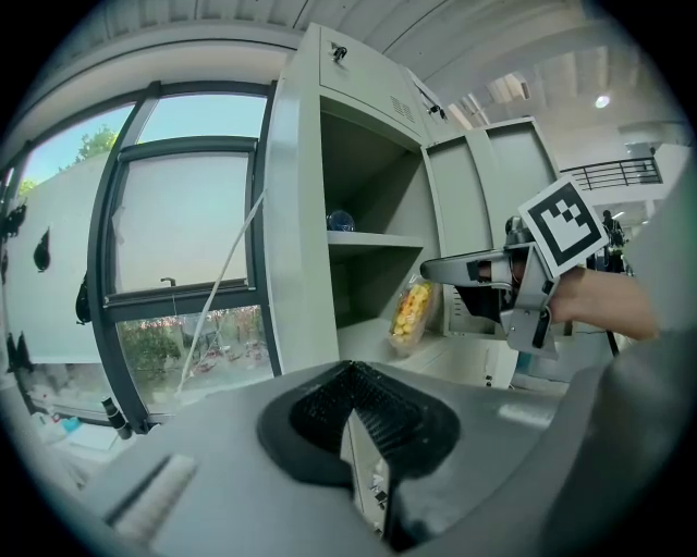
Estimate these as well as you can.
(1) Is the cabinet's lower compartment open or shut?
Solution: Open
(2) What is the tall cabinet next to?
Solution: The tall cabinet is next to a large window.
(3) I need to know which is nearer the camera, the spot at pixel 227,210 or the spot at pixel 363,325.
Solution: the spot at pixel 363,325
(4) How far into the scene is the spot at pixel 442,193, counting from the camera?
Solution: 28.8 cm
(5) Is the spot at pixel 394,361 more in the foreground than the bag at 408,313?
Solution: no
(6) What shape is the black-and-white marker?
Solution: Square
(7) Are the camera and the spot at pixel 256,246 less than 40 cm apart?
Solution: no
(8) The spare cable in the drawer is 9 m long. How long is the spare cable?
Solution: 9 m
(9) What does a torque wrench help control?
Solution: How tightly a bolt is turned
